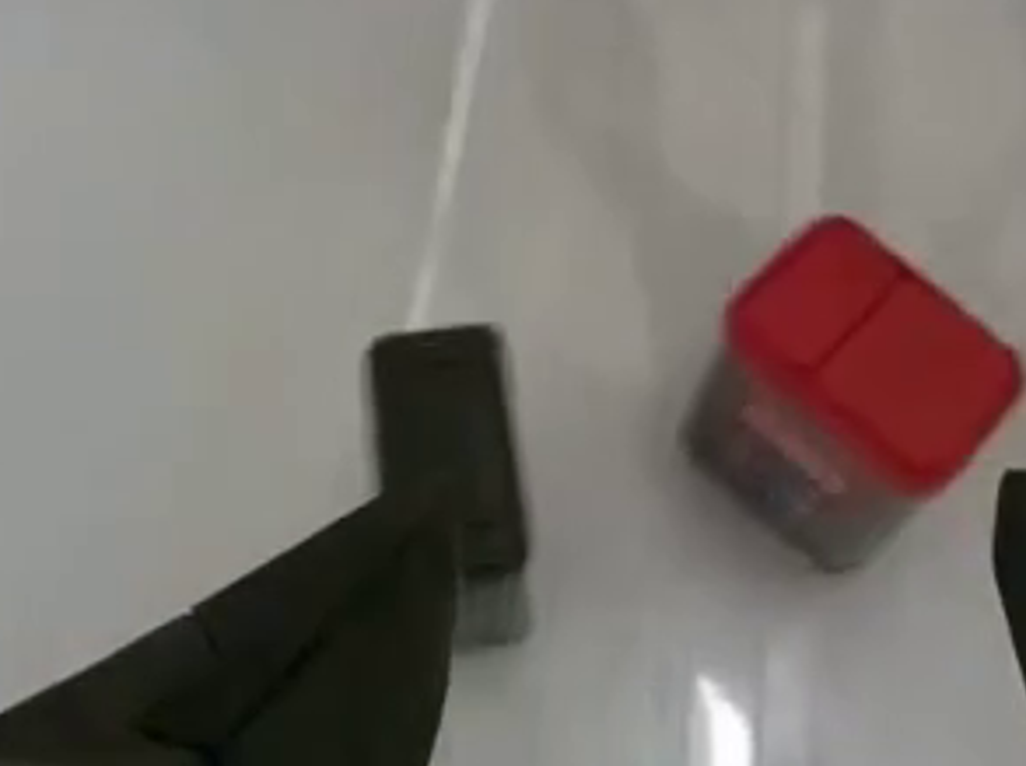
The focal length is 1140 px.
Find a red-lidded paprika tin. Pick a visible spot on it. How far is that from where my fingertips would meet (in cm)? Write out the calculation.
Where the fingertips would meet: pixel (734, 516), depth ≈ 11.0 cm
Red-lidded paprika tin: pixel (866, 383), depth ≈ 25.7 cm
Forward = object depth - fingertip depth = 25.7 - 11.0 = 14.7 cm
Right of the fingertips ≈ 4.4 cm
Down from the fingertips ≈ -0.5 cm
Total distance = √(forward² + right² + down²) = √(14.7² + 4.4² + (-0.5)²) = 15.4 cm
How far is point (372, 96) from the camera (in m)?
0.38
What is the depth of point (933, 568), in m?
0.33
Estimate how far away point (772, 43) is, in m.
0.41
